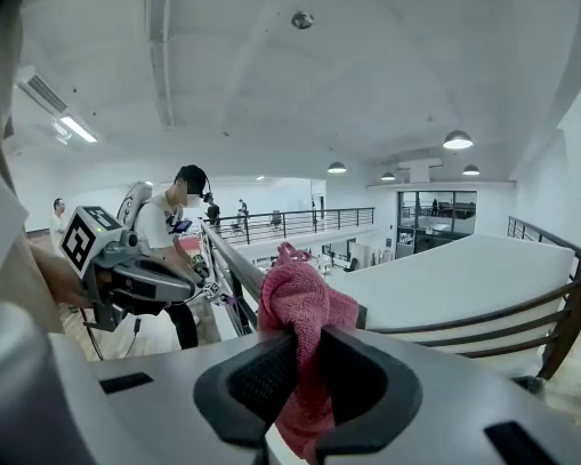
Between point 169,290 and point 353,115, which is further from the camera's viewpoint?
point 353,115

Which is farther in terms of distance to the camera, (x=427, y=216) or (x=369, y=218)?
(x=369, y=218)

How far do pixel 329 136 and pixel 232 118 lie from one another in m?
2.958

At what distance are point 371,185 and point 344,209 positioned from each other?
85.50 inches

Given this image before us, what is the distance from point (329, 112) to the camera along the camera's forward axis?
3.924 meters

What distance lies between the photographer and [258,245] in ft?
17.708

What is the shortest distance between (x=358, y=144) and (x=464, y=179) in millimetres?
4223

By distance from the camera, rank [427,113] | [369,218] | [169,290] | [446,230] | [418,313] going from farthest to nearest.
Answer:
[369,218] > [446,230] > [427,113] > [418,313] > [169,290]

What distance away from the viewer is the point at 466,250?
3.331 ft

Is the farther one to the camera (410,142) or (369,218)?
(369,218)

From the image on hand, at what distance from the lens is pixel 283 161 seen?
5.483 metres

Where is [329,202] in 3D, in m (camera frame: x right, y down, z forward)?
(1.601, -1.253, 7.066)

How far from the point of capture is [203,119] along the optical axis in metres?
3.795

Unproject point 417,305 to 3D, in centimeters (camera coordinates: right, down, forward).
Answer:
(128.1, 74.7, 140.5)

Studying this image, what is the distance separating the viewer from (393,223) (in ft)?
25.027

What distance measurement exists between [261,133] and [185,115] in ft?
6.868

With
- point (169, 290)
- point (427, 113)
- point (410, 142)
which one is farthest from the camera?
point (410, 142)

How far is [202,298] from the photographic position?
2.406 m

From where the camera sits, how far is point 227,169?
4.789 meters

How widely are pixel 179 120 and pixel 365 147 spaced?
5.881 m

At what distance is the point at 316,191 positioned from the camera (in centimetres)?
736.1

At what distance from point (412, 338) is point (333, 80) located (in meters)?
4.514

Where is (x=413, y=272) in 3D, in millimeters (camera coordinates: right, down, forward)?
(1232, 398, 1457)
